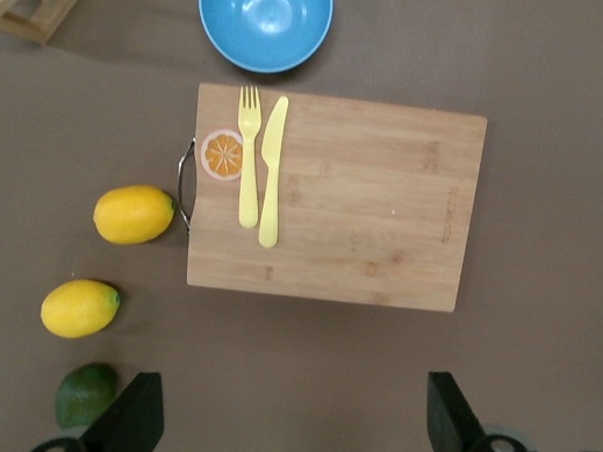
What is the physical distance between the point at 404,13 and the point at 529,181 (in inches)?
9.70

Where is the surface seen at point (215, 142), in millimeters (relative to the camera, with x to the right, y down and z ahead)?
(-97, -95, 515)

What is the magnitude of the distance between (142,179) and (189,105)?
105 mm

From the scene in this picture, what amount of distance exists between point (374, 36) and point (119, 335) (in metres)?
0.479

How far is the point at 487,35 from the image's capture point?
0.493 m

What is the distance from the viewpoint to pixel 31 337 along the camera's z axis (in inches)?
23.15

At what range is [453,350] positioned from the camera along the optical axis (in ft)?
1.884

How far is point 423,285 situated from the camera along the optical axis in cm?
54.6

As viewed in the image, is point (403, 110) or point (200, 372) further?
point (200, 372)

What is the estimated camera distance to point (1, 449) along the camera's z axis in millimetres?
624

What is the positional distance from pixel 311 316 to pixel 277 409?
138mm

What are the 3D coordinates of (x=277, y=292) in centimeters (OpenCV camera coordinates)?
(-2.9, 8.0, 55.5)

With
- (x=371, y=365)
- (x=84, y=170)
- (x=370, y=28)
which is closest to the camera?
(x=370, y=28)

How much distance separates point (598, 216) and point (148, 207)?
53.4cm

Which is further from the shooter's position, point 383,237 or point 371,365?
point 371,365

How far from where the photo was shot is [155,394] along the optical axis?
0.149 m

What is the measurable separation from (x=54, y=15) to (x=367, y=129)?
0.362 metres

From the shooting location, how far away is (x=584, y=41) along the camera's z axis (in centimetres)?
49.0

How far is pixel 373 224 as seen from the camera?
53.1 cm

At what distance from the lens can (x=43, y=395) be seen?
0.605 metres

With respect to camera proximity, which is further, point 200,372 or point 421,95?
point 200,372

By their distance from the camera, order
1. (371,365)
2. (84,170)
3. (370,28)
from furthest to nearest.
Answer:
(371,365), (84,170), (370,28)

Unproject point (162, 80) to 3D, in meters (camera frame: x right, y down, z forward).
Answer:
(-0.158, -0.166, 0.515)
